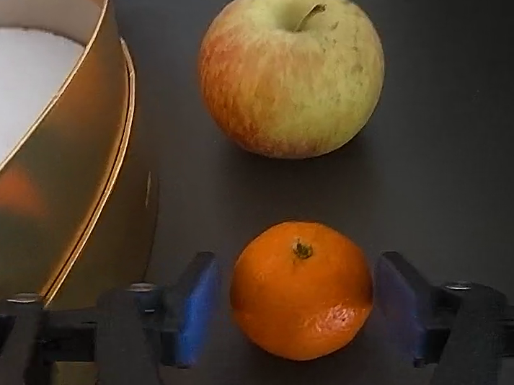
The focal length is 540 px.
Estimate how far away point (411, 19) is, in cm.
33.8
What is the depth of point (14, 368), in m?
0.063
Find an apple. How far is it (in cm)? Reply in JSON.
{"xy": [290, 60], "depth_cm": 19.6}
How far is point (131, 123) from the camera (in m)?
0.194
